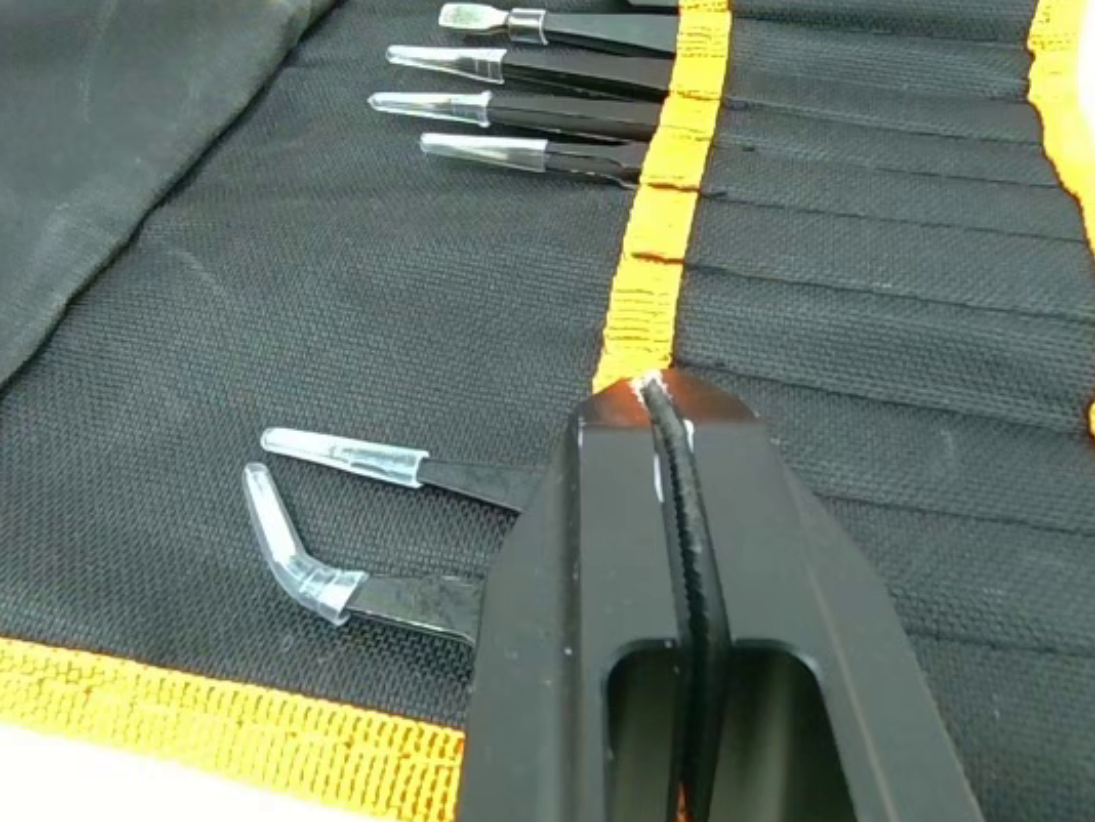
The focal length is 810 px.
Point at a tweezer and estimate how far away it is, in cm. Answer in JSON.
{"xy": [607, 33], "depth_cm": 16.3}
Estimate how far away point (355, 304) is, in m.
0.127
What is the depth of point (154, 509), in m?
0.107
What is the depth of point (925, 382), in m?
0.110
